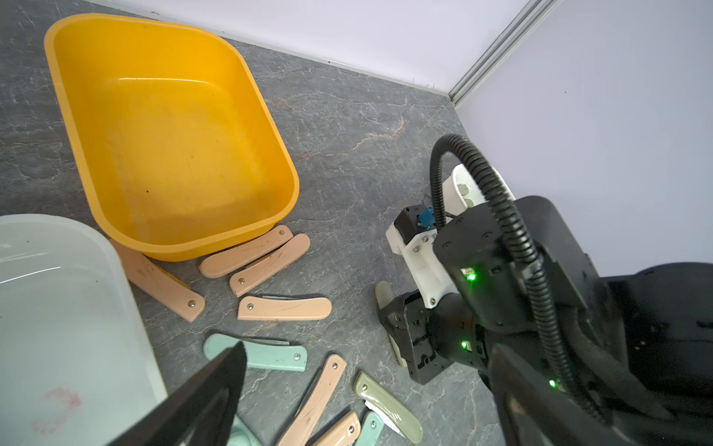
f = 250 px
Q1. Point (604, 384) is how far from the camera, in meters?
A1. 0.115 meters, roughly.

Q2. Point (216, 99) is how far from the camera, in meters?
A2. 0.339 meters, roughly.

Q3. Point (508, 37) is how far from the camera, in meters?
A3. 0.606 meters, roughly.

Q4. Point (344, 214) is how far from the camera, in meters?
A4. 0.368 meters, roughly.

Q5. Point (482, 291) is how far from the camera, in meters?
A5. 0.138 meters, roughly.

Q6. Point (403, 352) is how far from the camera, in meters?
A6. 0.240 meters, roughly.

